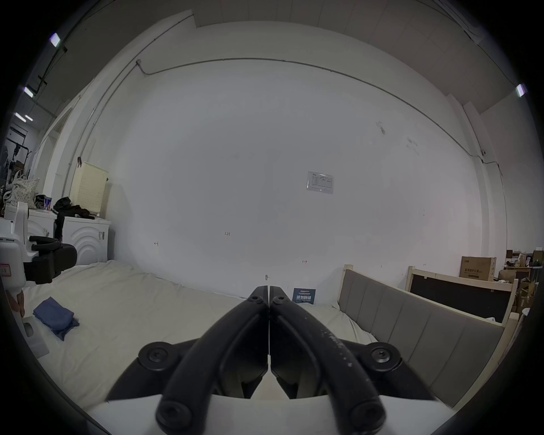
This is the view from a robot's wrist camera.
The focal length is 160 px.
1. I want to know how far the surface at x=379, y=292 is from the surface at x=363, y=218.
~0.75m.
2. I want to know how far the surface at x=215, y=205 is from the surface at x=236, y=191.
~0.20m.
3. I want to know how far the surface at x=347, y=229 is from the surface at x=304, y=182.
~0.52m.
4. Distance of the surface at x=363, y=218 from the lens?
~1.24m.
